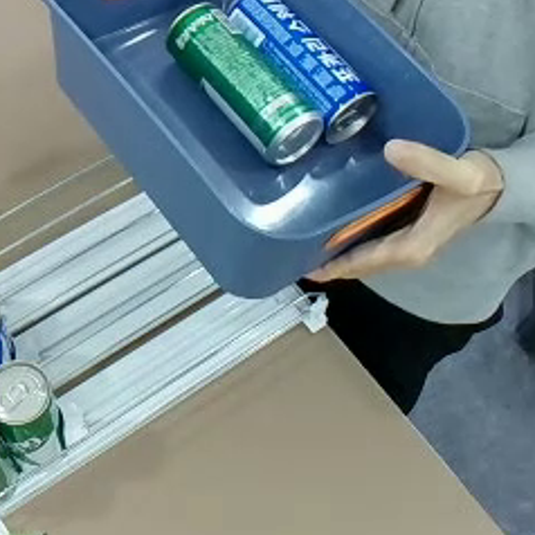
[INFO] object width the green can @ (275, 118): 1.9 inches
